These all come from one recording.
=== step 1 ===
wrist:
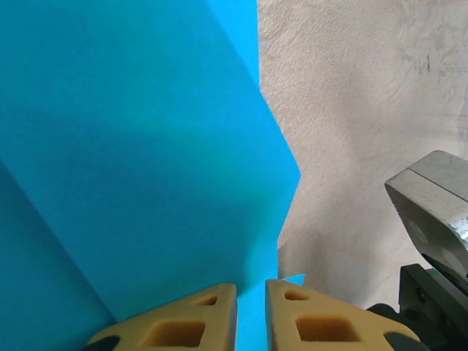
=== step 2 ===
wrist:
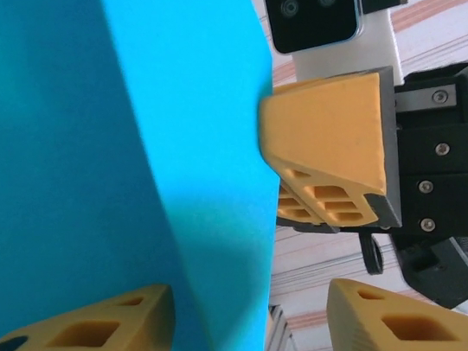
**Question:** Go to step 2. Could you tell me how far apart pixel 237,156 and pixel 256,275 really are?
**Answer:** Approximately 3.7cm

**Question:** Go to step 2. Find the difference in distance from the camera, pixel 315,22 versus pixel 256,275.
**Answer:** Approximately 5.5cm

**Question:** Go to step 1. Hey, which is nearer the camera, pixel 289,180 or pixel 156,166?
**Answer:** Pixel 156,166

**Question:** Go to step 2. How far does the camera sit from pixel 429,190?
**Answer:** Approximately 12.9cm

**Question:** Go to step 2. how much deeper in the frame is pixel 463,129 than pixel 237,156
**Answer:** Approximately 3.9cm

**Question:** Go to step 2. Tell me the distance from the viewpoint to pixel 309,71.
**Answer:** Approximately 17.2cm

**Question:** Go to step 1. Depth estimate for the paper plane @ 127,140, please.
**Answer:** Approximately 6.7cm

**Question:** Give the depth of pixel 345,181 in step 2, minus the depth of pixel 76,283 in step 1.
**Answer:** 2.4cm

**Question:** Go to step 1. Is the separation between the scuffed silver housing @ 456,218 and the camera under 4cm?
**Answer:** Nope

